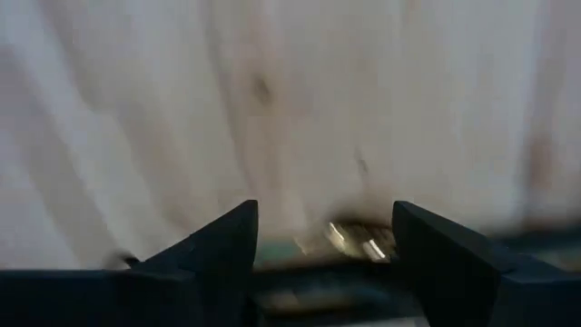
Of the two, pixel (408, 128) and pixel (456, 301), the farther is pixel (408, 128).
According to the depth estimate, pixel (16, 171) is 240 mm from the camera.
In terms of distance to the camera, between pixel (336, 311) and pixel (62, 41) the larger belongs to pixel (336, 311).
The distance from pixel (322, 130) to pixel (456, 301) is 167 mm.
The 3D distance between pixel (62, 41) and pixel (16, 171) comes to 119 mm.
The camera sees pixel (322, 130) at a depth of 222 mm.
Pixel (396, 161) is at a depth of 229 mm.
